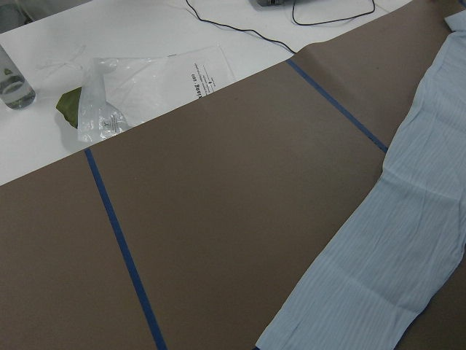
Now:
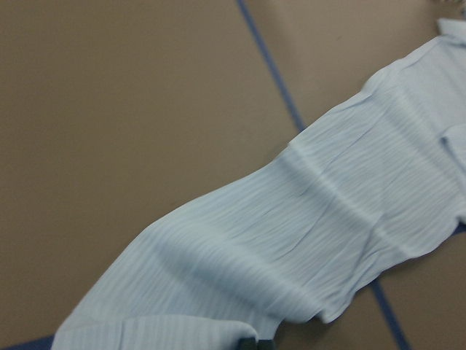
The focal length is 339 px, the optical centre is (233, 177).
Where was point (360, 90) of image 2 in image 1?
[412, 105]
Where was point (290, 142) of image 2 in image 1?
[383, 166]
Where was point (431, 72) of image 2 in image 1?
[456, 68]
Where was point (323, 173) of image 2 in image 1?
[412, 176]
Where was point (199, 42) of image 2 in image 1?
[289, 113]
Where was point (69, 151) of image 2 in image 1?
[259, 217]
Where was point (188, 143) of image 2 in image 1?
[321, 187]
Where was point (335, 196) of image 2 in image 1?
[427, 189]
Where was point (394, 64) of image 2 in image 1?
[426, 73]
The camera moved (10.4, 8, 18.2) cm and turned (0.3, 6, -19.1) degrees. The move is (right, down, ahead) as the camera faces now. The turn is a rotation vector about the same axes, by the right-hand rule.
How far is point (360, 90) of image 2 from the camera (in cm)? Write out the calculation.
Same point in image 1: (412, 105)
Lens distortion: small
Without the rotation = (412, 105) rotated by (-0.3, -6, 19.1) degrees = (382, 164)
Disparity in y = 164 - 90 = 74 px
Pixels from centre = 164 - 177 = -13 px
Depth = (focal length · move down - pixels from centre · move ahead) / disparity = (339 · 8 - (-13) · 18.2) / 74 = (2712 - (-236.6)) / 74 = 2948.6 / 74 = 39.8 cm
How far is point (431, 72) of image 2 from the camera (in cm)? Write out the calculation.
Same point in image 1: (456, 68)
Lens distortion: small
Without the rotation = (456, 68) rotated by (-0.3, -6, 19.1) degrees = (430, 145)
Disparity in y = 145 - 72 = 73 px
Pixels from centre = 145 - 177 = -32 px
Depth = (focal length · move down - pixels from centre · move ahead) / disparity = (339 · 8 - (-32) · 18.2) / 73 = (2712 - (-582.4)) / 73 = 3294.4 / 73 = 45.1 cm
